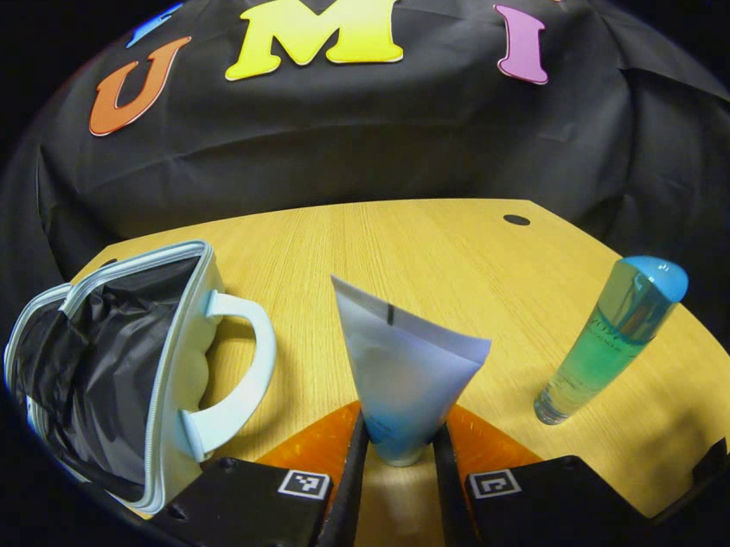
In the actual world, point (510, 219) is how far from point (385, 269)?
A) 10.2 cm
B) 6.1 cm
C) 28.5 cm
D) 17.0 cm
C) 28.5 cm

Need the farther of the tabletop near (442, 250) and the white tube near (407, 362) from the camera.
A) the tabletop
B) the white tube
A) the tabletop

What's the depth of point (391, 253) in this frame?
A) 102.7 cm
B) 33.3 cm
C) 58.5 cm
D) 180.3 cm
B) 33.3 cm

From where this photo was taken, how far away is point (510, 219)?
A) 42.8 cm
B) 88.6 cm
A) 42.8 cm

From the camera's point of view, is point (308, 438) or point (308, 176) farther away?
A) point (308, 176)
B) point (308, 438)
A) point (308, 176)

how far behind point (385, 269), depth-wise, is point (286, 248)?
A) 6.3 cm
B) 4.1 cm
C) 1.7 cm
D) 2.6 cm
A) 6.3 cm

So how far away from us is point (435, 434) in this picture?
A) 9.9 cm
B) 15.5 cm
A) 9.9 cm

